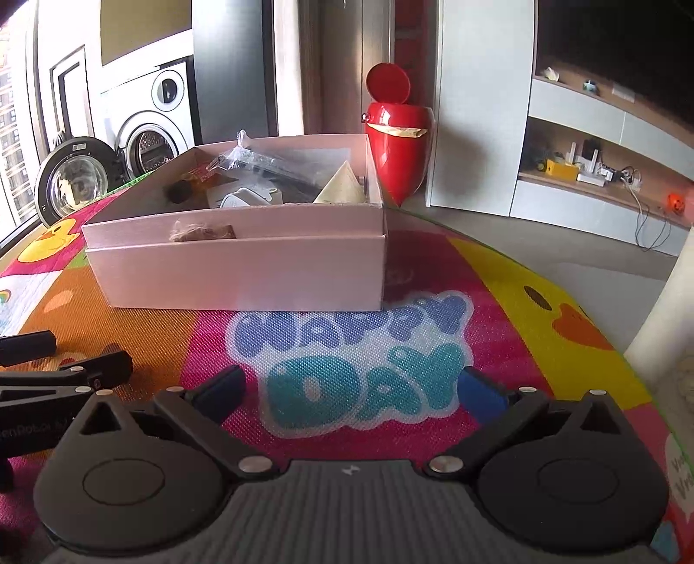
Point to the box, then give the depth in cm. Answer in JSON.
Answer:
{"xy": [243, 269], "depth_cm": 17.2}

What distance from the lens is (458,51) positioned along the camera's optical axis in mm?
1105

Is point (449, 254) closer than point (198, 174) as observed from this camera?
Yes

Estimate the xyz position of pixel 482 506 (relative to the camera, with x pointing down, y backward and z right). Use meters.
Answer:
(0.036, -0.043, 0.022)

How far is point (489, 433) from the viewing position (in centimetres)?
6.6

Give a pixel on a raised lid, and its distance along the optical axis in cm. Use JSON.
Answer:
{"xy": [388, 83], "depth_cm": 110.3}

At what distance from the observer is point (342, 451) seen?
124mm

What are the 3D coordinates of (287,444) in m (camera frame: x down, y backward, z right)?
(0.066, -0.126, -0.028)

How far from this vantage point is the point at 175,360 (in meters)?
0.161

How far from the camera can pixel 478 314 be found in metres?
0.189

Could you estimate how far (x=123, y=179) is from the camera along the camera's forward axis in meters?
1.258

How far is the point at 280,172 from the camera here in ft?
1.039

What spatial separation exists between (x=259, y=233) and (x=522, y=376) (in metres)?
0.158

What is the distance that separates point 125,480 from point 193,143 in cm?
141.0

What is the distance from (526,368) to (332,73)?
1.355 metres

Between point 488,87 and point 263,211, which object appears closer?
point 263,211

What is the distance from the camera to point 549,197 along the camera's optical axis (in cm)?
142.2

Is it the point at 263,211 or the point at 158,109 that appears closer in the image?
the point at 263,211

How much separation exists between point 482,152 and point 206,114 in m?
1.264
